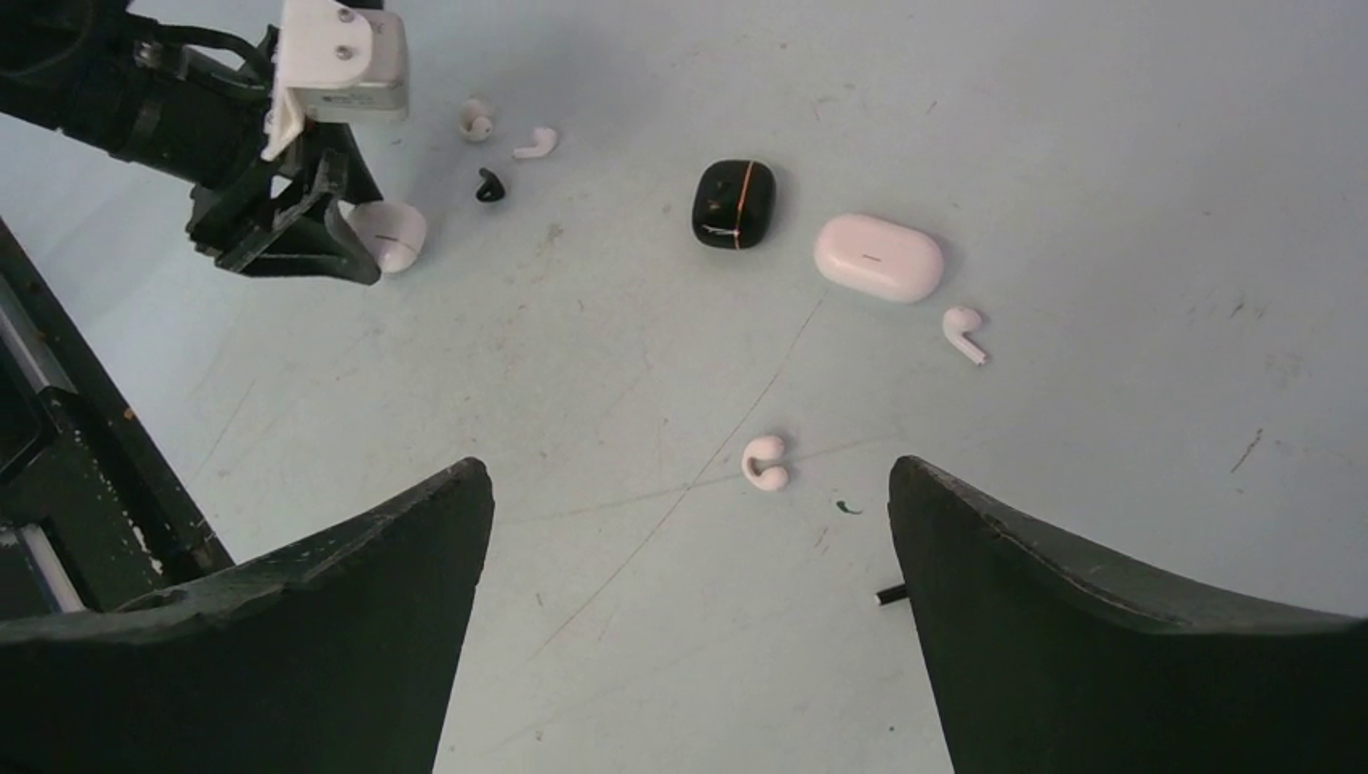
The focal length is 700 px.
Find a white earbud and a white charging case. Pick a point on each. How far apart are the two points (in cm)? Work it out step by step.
White earbud: pixel (767, 479), depth ≈ 34.1 cm
White charging case: pixel (881, 258), depth ≈ 35.0 cm
Offset across the image ≈ 12.5 cm
Depth offset = 35.0 - 34.1 = 0.9 cm
Straight-line distance = sqrt(offset across the image^2 + depth offset^2) = sqrt(12.5^2 + 0.9^2) = 12.5 cm
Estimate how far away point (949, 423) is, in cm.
33.9
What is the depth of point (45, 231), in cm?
52.6
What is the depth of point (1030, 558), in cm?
8.8
